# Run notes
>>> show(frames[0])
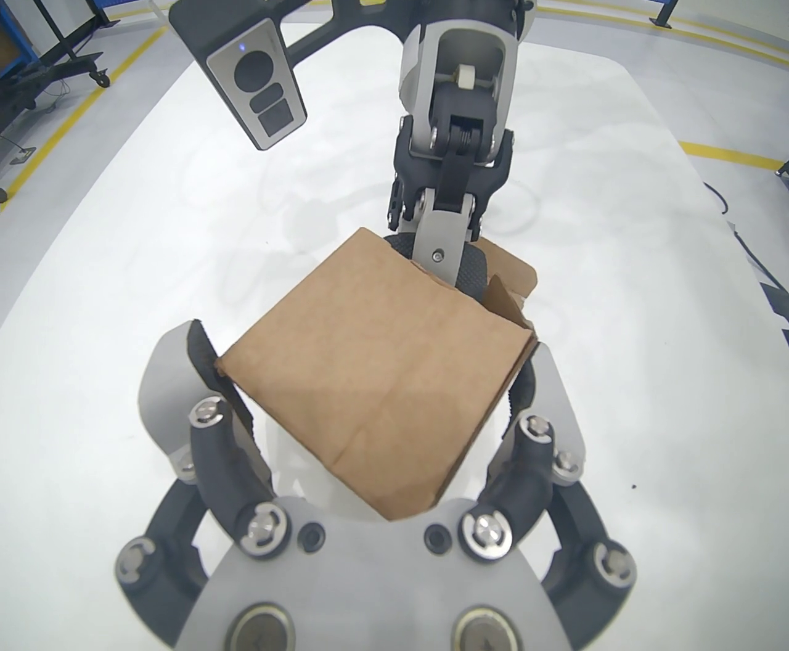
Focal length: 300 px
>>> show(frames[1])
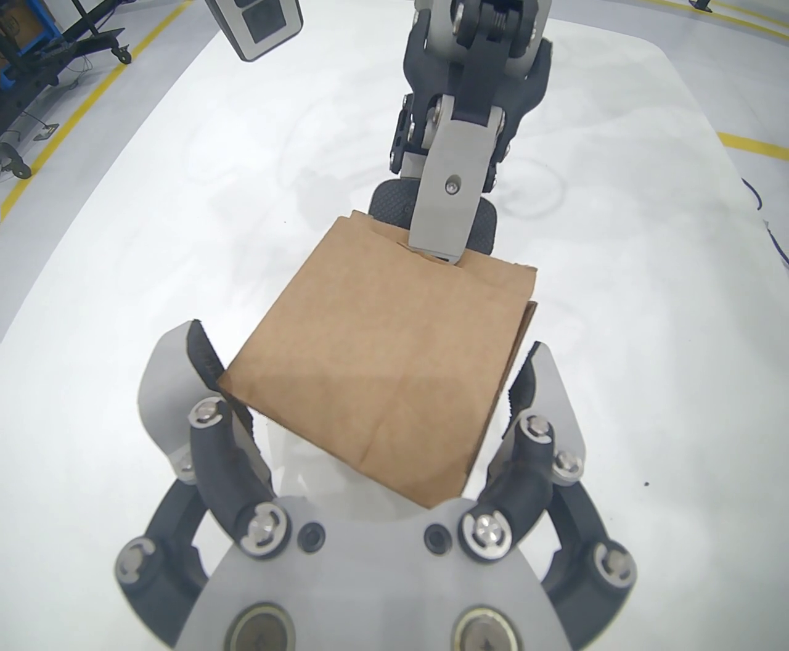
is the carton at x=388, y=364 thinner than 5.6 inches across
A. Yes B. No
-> A.
